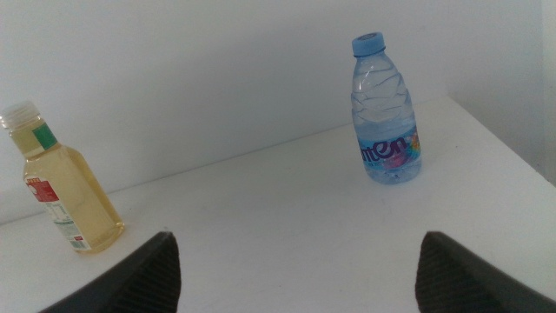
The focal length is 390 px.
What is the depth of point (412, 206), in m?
0.397
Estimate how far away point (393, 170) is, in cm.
42.9
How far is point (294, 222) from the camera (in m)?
0.438
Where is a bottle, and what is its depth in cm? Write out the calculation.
Position in the image: (58, 177)
Edges: (8, 107), (108, 245)
Size in pixels = √((108 − 8)² + (245 − 107)²) = 170 px
Actual size ≈ 20.6 cm
Depth = focal length × actual size ÷ size in pixels = 390 × 20.6 ÷ 170 = 47.3 cm
